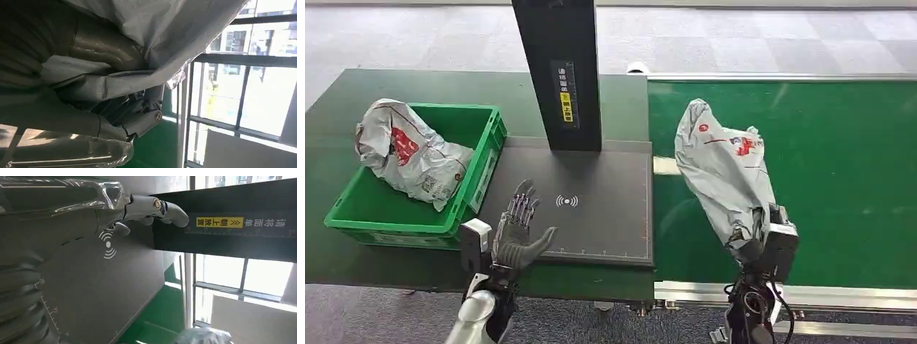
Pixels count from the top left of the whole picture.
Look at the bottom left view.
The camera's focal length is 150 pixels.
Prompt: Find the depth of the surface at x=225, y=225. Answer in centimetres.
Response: 30.6 cm.

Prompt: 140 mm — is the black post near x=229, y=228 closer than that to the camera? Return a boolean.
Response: False

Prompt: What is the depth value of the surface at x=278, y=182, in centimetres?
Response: 23.8 cm.

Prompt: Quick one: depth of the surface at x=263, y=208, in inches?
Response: 10.3 in.

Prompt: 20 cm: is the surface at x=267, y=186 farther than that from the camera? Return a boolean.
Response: True

